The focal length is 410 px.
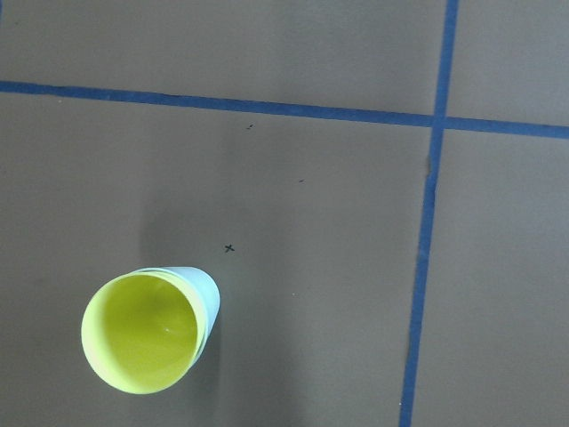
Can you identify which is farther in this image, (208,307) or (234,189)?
(234,189)

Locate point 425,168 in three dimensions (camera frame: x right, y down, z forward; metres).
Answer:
(0.119, -0.037, 0.351)

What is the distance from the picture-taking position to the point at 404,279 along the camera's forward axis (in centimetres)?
35.2

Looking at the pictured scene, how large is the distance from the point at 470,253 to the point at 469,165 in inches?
2.94

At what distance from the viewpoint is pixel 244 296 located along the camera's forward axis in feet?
1.18

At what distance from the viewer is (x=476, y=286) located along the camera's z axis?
0.35 meters

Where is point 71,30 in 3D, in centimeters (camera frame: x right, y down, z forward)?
(-19.1, -16.2, 36.6)

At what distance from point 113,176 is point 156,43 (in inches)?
4.88

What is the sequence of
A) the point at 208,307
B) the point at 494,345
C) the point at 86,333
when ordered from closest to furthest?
the point at 86,333 < the point at 208,307 < the point at 494,345

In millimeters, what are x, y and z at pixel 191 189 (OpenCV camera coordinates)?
(-83, -20, 361)

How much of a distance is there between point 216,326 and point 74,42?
0.28m

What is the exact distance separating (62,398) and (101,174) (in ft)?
0.67

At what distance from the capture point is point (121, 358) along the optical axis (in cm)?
29.2

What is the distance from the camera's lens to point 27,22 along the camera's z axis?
1.209ft

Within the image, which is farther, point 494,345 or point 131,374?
point 494,345

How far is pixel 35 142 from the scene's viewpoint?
369mm

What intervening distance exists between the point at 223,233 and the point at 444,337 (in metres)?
0.21

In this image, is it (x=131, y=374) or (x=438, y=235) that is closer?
(x=131, y=374)

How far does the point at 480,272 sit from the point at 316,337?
0.15 metres

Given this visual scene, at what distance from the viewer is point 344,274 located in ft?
1.16

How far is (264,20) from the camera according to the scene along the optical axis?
0.36 metres

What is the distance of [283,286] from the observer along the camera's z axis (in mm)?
358

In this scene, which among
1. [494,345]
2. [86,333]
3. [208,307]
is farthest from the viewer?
[494,345]
